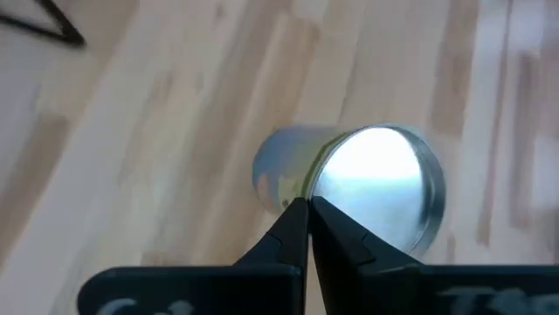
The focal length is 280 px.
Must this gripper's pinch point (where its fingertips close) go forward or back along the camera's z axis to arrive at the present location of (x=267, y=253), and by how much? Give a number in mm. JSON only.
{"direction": "back", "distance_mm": 46}

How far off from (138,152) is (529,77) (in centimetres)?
43.3

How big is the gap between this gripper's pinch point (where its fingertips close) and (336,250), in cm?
3.7

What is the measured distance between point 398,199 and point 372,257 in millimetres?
94

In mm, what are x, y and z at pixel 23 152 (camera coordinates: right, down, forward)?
(-214, -7, 231)

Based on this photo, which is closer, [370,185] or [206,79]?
[370,185]

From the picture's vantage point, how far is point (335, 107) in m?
0.284

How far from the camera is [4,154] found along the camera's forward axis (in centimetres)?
22.9

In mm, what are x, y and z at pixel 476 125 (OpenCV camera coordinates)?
(210, -38, 304)

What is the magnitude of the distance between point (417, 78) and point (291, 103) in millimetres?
145

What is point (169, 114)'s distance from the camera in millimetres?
258

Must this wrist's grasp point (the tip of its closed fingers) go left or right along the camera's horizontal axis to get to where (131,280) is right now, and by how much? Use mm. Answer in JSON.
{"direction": "left", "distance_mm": 29}

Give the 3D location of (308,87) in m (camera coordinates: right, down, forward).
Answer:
(0.027, -0.074, 0.284)

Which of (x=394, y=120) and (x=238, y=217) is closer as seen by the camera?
(x=238, y=217)

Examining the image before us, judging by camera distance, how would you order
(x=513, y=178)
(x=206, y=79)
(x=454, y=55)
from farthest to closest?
(x=454, y=55)
(x=513, y=178)
(x=206, y=79)

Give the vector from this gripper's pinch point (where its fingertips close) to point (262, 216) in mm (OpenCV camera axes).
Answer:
(-27, 30, 140)

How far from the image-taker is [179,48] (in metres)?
0.273

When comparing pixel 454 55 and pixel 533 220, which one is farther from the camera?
pixel 454 55

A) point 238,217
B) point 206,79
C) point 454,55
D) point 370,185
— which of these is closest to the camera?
point 370,185

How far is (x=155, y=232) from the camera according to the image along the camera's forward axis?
0.766 ft

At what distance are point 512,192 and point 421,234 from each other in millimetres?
216

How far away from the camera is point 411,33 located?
1.039ft

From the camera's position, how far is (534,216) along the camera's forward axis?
0.290 m

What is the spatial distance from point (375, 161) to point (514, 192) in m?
0.250

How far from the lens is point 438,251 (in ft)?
0.873

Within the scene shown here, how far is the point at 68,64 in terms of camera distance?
253mm

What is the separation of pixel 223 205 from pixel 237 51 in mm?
152
